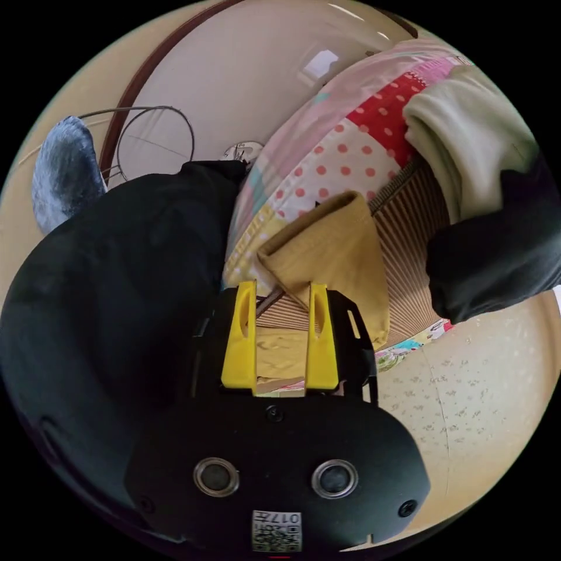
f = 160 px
Need to know if the point at 407,222 is further from the camera than the patchwork quilt near 326,152. Reply YES or NO.
Answer: YES
Say which is nearer to the lens: the point at 355,189 or the point at 411,370.
Answer: point at 355,189
Which one is closer to the lens, the point at 387,202 or the point at 383,357, in this image?
Answer: point at 387,202
What is the depth value of the point at 317,206, in inches?
Answer: 6.6
please estimate depth for the point at 408,199
Measure in inches.
Answer: 5.4
